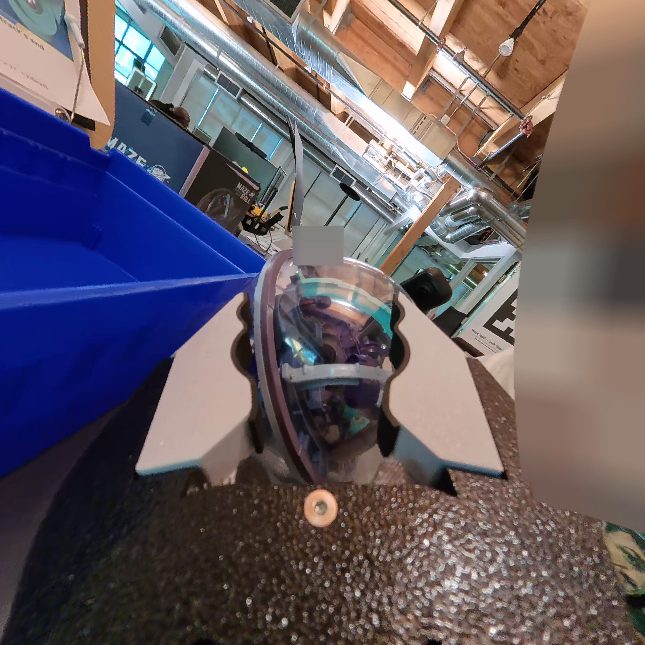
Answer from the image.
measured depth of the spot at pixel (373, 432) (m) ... 0.124
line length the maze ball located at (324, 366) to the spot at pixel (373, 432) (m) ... 0.040
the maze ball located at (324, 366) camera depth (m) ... 0.115
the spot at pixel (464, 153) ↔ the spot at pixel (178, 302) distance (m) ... 4.791
